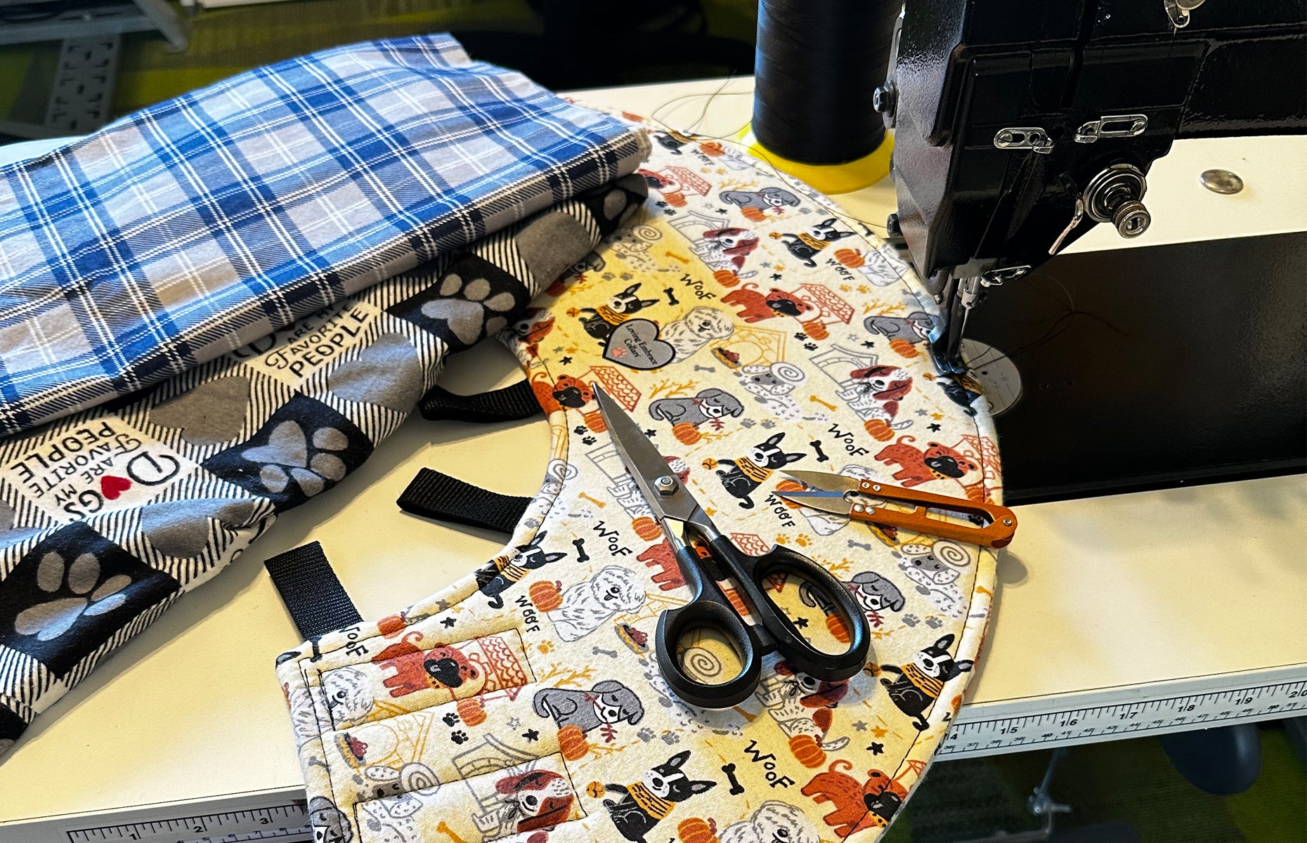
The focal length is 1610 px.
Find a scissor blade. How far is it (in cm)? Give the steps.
Position in the image: (644, 461)
Edge pixels: (595, 384), (684, 520)
Apparent size = √((684 − 595)² + (520 − 384)²) = 163 px
Real size ≈ 8.4 cm
Depth = focal length × real size / apparent size = 1610 × 8.4 / 163 = 83.0 cm
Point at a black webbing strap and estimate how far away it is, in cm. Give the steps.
Position in the image: (462, 502)
Edge pixels: (404, 490), (522, 515)
Apparent size = √((522 − 404)² + (515 − 490)²) = 121 px
Real size ≈ 6.3 cm
Depth = focal length × real size / apparent size = 1610 × 6.3 / 121 = 83.8 cm
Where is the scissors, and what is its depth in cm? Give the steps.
Position in the image: (744, 579)
Edge pixels: (595, 388), (830, 681)
Apparent size = √((830 − 595)² + (681 − 388)²) = 376 px
Real size ≈ 17.8 cm
Depth = focal length × real size / apparent size = 1610 × 17.8 / 376 = 76.2 cm
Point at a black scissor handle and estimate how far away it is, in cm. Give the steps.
Position in the image: (710, 619)
Edge pixels: (682, 546), (724, 707)
Apparent size = √((724 − 682)² + (707 − 546)²) = 166 px
Real size ≈ 7.7 cm
Depth = focal length × real size / apparent size = 1610 × 7.7 / 166 = 74.7 cm
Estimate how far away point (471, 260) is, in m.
0.922
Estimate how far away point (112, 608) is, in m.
0.766
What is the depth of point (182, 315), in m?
0.866
